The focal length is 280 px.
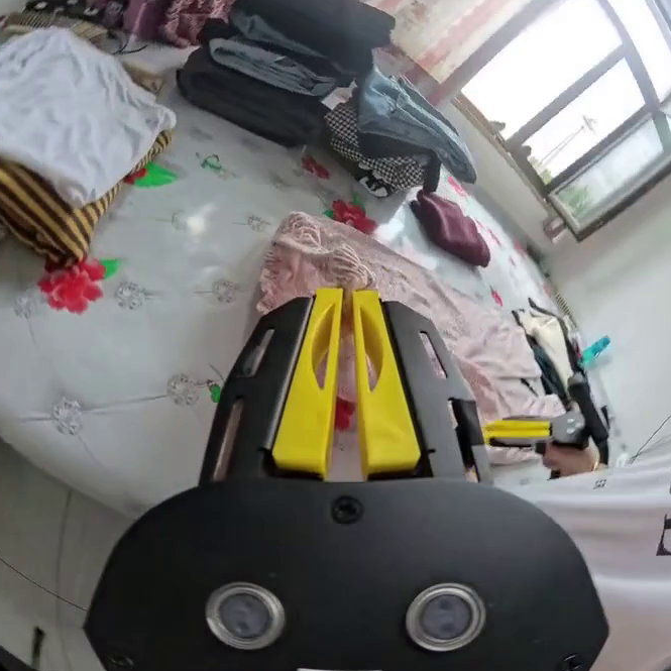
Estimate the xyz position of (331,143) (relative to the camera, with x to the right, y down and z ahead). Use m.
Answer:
(-0.020, -0.614, 0.779)

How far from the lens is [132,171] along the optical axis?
13.28 inches

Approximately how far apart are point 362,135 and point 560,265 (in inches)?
114.29

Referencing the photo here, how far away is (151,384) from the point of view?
302 millimetres

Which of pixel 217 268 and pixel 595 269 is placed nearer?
pixel 217 268

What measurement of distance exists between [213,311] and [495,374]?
78.8 cm

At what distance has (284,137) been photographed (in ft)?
2.198

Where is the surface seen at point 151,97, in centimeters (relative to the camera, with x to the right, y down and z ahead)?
(-39.2, -46.3, 37.2)

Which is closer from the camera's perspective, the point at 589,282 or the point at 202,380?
the point at 202,380

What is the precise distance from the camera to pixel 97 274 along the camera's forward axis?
11.88 inches

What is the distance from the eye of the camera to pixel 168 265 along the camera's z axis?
0.375m

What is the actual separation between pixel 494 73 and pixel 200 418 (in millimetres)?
2875

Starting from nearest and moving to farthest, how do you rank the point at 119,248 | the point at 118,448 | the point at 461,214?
the point at 118,448, the point at 119,248, the point at 461,214

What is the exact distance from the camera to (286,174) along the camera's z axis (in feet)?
2.096

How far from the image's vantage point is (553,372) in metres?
1.063

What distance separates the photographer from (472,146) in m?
1.762

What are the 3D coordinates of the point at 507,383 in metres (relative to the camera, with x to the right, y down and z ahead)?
(0.547, 0.173, 0.814)

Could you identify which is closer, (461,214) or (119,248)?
(119,248)

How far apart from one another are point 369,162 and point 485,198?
1888 mm

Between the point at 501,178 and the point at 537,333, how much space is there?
1629 mm

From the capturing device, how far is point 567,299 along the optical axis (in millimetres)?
2261

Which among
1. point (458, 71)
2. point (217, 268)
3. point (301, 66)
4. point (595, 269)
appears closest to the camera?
point (217, 268)

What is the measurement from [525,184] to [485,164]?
0.462m
